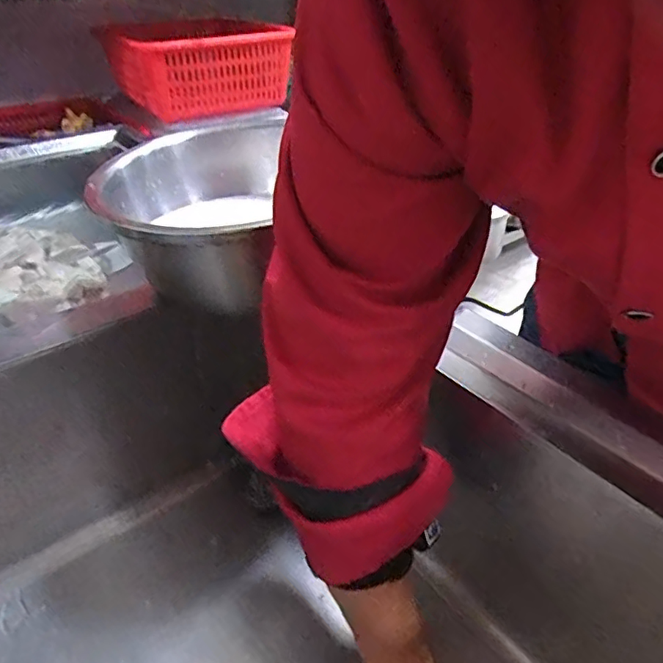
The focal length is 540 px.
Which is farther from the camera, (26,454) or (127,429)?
(127,429)

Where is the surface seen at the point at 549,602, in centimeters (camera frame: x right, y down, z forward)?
(18.7, 23.2, 46.6)

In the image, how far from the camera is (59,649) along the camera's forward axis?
0.51 m

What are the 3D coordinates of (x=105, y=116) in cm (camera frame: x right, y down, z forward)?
(-62.3, -59.1, 149.8)

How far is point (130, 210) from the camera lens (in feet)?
1.84

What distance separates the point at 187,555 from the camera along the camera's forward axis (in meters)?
0.58

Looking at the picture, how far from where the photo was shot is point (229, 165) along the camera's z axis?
63.0cm

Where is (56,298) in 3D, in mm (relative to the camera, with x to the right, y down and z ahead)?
(-308, -36, 608)

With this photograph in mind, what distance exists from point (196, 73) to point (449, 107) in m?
1.02

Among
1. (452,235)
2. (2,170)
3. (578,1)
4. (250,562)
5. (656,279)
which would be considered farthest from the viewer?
(2,170)

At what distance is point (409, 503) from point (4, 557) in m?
0.42

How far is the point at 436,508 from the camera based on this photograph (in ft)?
1.31

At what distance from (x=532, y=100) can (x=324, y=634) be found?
0.50m

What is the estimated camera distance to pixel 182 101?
1086mm

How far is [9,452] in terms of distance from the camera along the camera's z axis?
506 mm

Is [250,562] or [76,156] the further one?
[76,156]

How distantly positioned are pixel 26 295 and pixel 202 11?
103.4cm

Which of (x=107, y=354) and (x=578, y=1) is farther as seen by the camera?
(x=107, y=354)

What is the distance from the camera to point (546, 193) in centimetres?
21.0

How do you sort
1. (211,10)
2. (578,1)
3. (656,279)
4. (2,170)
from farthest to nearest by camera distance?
(211,10) → (2,170) → (656,279) → (578,1)

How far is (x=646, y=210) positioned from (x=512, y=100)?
71mm

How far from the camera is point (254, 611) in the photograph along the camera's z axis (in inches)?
21.14

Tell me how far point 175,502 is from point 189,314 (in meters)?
0.23
